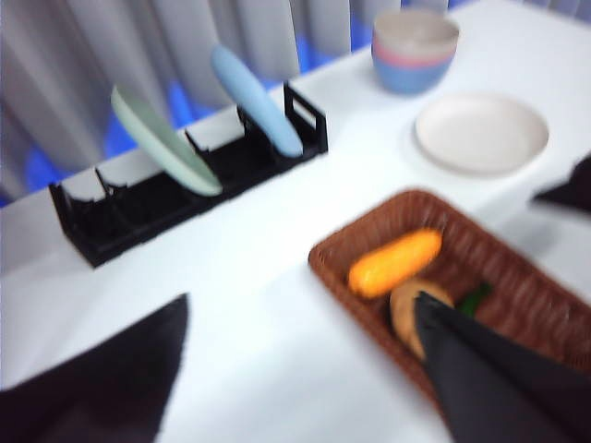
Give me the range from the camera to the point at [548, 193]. The point at [548, 193] sits about 42.2 cm away.
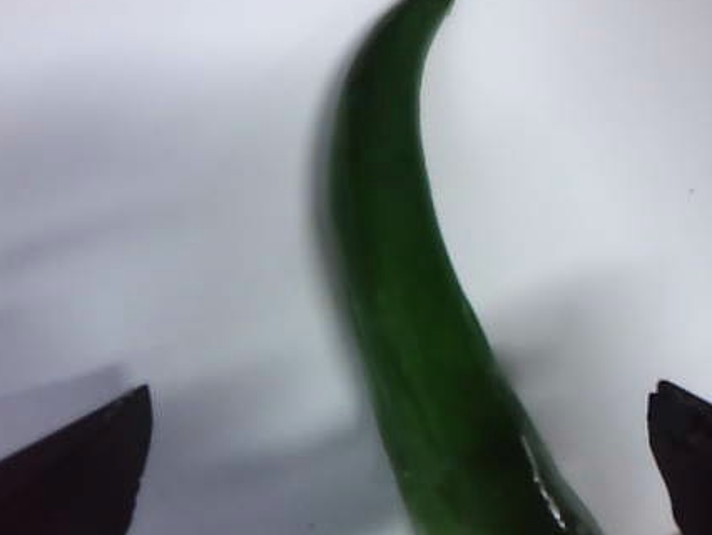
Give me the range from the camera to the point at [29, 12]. The point at [29, 12] sits about 17.5 cm away.
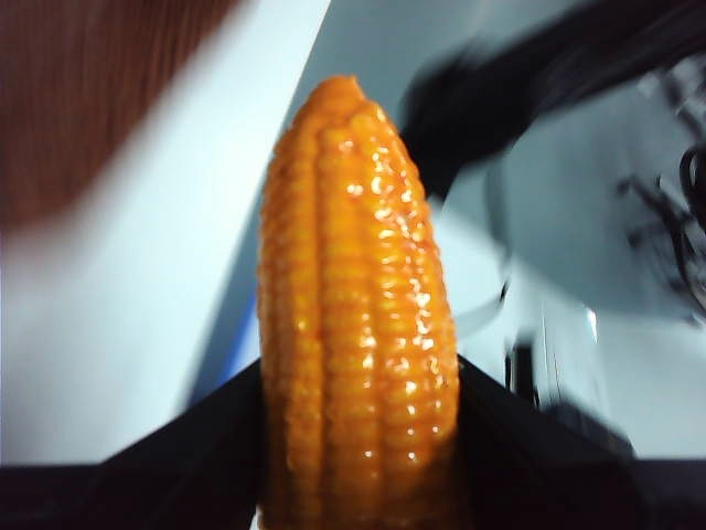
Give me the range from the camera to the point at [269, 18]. The point at [269, 18] sits about 47.1 cm away.
